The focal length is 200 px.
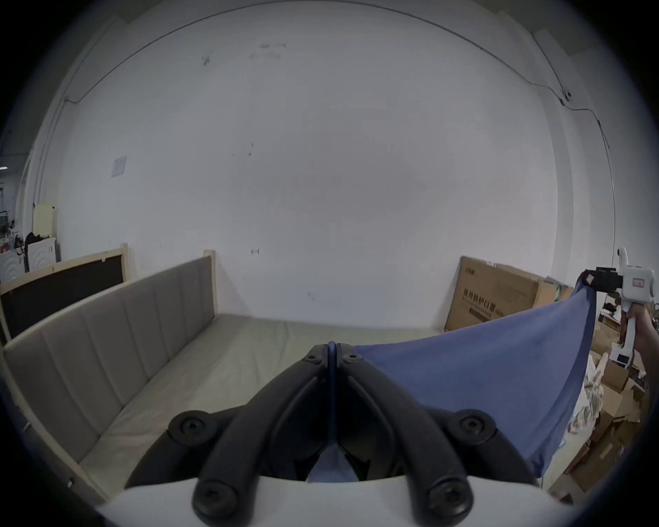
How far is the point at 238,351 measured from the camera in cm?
77.7

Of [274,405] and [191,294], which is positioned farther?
[191,294]

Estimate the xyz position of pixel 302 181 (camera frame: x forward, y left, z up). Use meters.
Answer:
(1.001, 0.147, 0.442)

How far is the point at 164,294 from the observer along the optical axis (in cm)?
60.6

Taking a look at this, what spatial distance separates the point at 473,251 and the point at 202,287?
1.666m

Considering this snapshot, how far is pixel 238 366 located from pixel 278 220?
750mm

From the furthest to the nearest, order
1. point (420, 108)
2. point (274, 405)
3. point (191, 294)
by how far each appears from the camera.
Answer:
point (420, 108), point (191, 294), point (274, 405)

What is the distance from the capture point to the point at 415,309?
3.812ft

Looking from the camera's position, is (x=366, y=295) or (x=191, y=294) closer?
(x=191, y=294)

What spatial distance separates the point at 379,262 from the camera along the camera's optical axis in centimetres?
110.0

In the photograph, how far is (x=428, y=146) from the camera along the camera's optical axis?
0.966 m

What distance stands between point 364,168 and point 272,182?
0.507 metres

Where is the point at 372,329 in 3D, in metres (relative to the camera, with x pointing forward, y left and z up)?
(1.125, -0.259, -0.396)

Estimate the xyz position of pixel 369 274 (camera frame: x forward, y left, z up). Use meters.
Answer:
(1.111, -0.229, -0.061)

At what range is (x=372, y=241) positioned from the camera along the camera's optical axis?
1.076 metres

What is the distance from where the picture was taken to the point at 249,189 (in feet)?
3.270

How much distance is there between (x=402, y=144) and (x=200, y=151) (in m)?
1.214

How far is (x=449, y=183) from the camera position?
39.84 inches

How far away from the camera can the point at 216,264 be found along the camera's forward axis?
3.502ft

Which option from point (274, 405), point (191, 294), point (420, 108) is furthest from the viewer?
point (420, 108)

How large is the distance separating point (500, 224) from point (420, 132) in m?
0.865

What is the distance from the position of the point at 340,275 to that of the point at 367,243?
23.6cm
